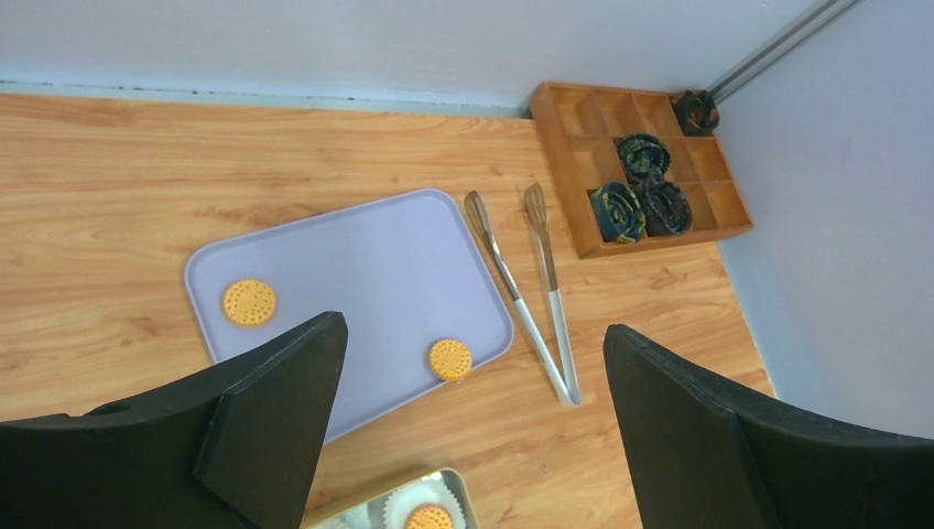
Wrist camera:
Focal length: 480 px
> Suppose the cookie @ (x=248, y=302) gets flicked horizontally so it crosses the whole picture before leaving. Does it go left or right?
[A] left
[B] right
B
> After a vertical flip of this frame, where would the cookie appear: right or left?
[A] right
[B] left
B
